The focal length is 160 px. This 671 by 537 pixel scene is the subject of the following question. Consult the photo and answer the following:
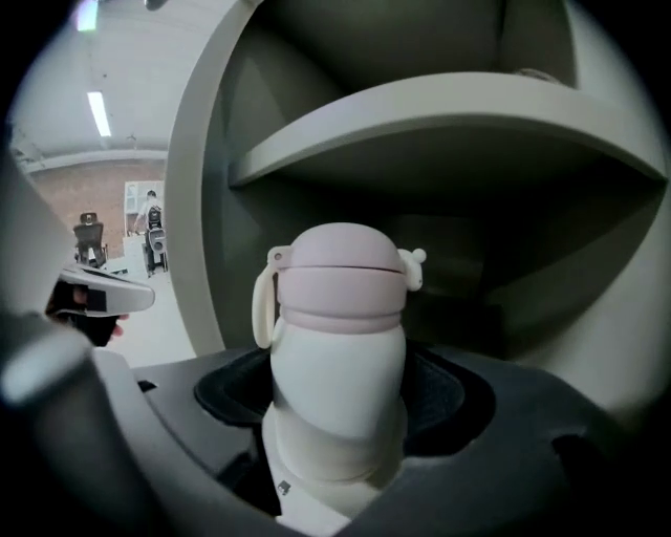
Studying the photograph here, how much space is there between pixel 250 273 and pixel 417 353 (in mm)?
154

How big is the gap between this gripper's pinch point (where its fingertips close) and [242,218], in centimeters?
13.1

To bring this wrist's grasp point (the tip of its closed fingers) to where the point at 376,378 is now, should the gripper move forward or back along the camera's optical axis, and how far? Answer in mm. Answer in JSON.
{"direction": "back", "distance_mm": 51}

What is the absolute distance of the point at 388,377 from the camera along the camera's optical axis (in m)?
0.058

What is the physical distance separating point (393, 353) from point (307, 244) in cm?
5.9

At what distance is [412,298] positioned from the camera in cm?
33.5

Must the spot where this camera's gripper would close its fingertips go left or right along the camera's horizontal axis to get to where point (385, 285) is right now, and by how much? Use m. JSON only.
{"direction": "right", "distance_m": 0.026}

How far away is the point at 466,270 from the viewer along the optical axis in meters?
0.303

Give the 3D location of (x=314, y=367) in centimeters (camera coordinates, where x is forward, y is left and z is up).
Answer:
(5.5, 0.9, -4.0)

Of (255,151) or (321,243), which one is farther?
(255,151)

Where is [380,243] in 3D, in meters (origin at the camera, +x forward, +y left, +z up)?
(0.063, -0.018, 0.008)

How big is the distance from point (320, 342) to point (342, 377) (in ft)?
0.053

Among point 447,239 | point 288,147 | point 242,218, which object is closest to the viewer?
point 288,147

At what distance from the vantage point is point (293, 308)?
0.063m

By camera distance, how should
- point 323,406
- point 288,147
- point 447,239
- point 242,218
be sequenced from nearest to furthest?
1. point 323,406
2. point 288,147
3. point 242,218
4. point 447,239

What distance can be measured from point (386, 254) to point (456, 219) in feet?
1.156

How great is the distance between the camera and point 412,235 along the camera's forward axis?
0.354m

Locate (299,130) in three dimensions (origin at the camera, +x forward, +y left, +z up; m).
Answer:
(0.069, 0.020, 0.072)

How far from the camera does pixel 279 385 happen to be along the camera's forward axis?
0.062 meters

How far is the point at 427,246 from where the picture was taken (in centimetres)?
34.1

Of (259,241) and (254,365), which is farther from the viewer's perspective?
(259,241)

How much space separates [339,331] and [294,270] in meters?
0.030

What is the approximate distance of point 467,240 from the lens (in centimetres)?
29.3

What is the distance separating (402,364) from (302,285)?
59mm

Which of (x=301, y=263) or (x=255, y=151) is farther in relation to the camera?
(x=255, y=151)

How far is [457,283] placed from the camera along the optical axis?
1.030ft

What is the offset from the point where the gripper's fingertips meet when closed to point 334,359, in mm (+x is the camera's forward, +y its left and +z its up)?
(-53, -6, 18)
